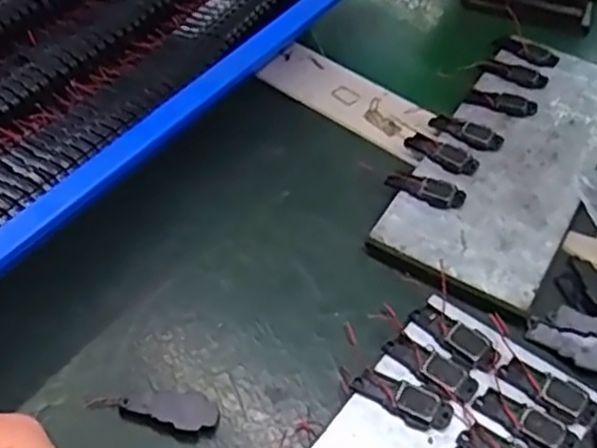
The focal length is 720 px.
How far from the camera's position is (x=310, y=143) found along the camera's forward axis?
39.7 centimetres

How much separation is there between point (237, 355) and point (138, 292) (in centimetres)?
5.8

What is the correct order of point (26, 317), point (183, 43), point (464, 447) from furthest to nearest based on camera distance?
point (183, 43)
point (26, 317)
point (464, 447)

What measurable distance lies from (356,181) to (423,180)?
0.035 m

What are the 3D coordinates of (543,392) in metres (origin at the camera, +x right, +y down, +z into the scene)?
(0.097, 0.067, 0.284)

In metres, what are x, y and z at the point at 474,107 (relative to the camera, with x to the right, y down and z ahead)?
(0.099, -0.065, 0.407)

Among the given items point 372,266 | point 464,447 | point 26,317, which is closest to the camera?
point 464,447

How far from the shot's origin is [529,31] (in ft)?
1.499

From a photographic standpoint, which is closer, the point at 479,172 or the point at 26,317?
the point at 26,317

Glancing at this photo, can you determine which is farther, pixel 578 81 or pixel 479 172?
pixel 578 81

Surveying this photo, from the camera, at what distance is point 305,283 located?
0.335 metres

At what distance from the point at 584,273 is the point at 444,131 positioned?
0.347 ft

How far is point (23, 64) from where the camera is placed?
38.4 cm

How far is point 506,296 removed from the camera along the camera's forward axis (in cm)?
32.5

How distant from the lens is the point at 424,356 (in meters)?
0.293

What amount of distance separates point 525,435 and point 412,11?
1.008 ft

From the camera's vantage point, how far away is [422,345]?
0.296m

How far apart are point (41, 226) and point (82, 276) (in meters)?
0.041

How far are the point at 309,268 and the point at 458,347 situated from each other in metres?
0.081

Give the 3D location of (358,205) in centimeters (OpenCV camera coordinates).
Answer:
(3.0, -0.9, 36.4)

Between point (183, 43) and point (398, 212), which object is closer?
point (398, 212)

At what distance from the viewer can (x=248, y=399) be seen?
295mm

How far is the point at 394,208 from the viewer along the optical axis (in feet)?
1.170
